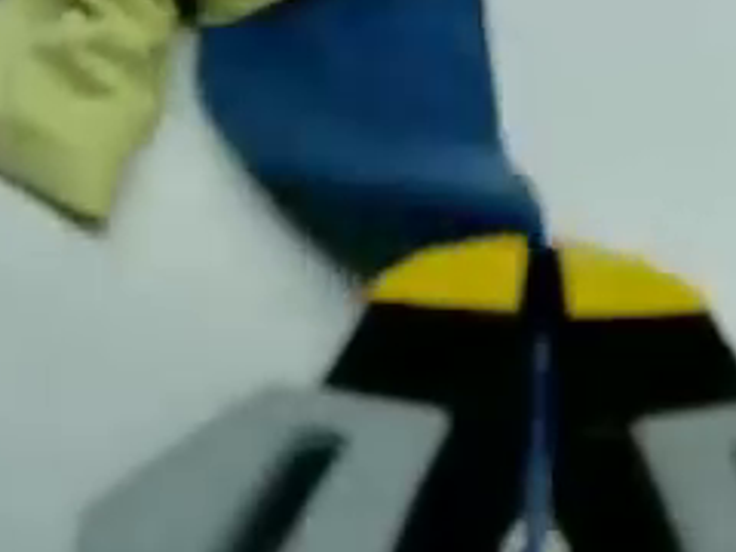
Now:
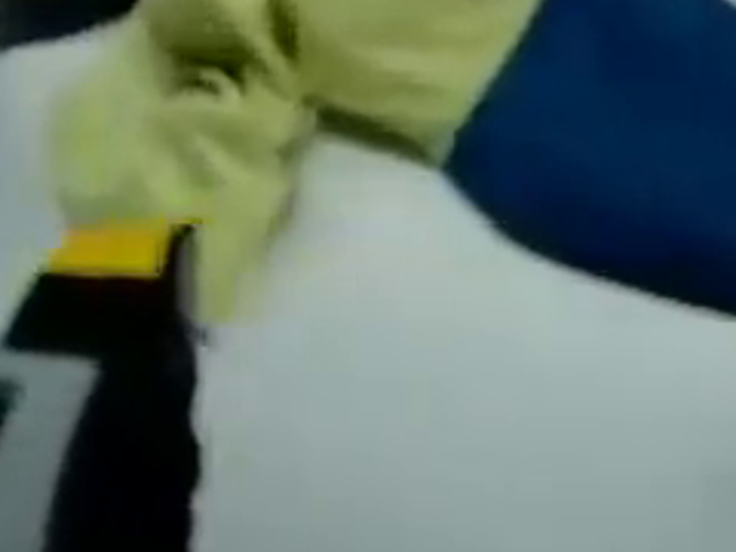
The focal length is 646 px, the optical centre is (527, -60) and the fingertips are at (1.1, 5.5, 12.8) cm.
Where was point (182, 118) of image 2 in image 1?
[63, 42]
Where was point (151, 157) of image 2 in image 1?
[32, 84]
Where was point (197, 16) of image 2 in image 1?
out of view
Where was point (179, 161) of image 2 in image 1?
[54, 84]
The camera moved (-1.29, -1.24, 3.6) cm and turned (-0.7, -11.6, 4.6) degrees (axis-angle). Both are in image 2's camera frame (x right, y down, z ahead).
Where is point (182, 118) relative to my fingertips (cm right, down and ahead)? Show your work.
Same point in image 1: (63, 42)
Lens distortion: too large to triangulate
Depth ~ 22.8 cm
Right of the camera ~ -14.0 cm
Down from the camera ~ 7.2 cm
From the fingertips = (right, down, depth) - fingertips = (-14.0, 7.2, 22.8) - (1.1, 5.5, 12.8) = (-15.1, 1.7, 10.0) cm
Between the fingers? no
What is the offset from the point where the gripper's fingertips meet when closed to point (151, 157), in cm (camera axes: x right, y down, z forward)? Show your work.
Same point in image 1: (32, 84)
Lens distortion: too large to triangulate
Depth ~ 22.5 cm
Right of the camera ~ -15.6 cm
Down from the camera ~ 9.0 cm
From the fingertips = (right, down, depth) - fingertips = (-15.6, 9.0, 22.5) - (1.1, 5.5, 12.8) = (-16.7, 3.5, 9.7) cm
Between the fingers? no
